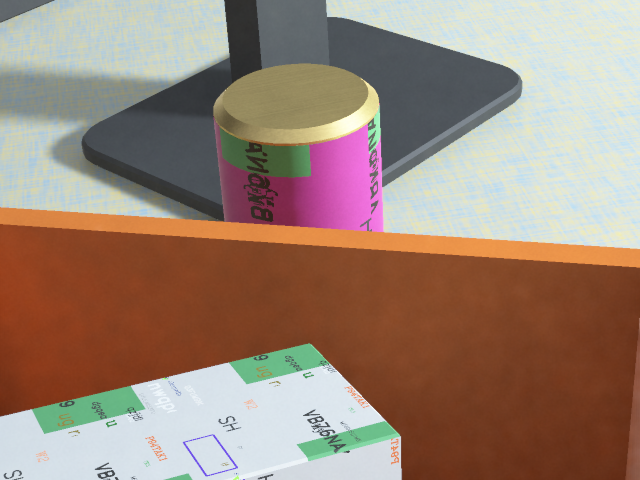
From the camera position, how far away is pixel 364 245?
447 millimetres

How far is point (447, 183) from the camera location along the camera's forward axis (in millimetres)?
716

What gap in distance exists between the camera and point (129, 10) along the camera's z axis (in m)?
0.94

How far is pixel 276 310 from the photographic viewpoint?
0.47m

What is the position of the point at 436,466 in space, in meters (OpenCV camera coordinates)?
(0.042, 0.081, 0.490)

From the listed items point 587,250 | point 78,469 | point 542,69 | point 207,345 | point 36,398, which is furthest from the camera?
point 542,69

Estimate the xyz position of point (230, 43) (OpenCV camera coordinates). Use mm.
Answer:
(-50, -109, 757)

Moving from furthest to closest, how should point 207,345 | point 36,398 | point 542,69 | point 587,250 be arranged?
point 542,69 > point 36,398 > point 207,345 > point 587,250

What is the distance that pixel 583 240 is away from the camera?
663 millimetres

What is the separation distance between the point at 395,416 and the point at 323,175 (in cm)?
10.0

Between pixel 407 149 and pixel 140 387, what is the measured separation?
359mm

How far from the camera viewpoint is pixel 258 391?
0.39 metres

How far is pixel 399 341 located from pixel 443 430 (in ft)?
0.13

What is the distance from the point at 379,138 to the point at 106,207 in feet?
0.72

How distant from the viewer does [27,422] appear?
380 mm

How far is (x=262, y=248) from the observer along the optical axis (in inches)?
17.88

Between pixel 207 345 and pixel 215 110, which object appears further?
pixel 215 110

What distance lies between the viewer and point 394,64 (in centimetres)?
81.9

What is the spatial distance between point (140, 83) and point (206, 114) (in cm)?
8.1

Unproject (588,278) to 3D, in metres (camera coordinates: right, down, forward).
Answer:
(0.086, 0.012, 0.434)

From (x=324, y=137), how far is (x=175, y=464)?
0.622 ft

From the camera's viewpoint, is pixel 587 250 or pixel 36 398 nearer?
pixel 587 250

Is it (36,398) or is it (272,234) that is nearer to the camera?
(272,234)
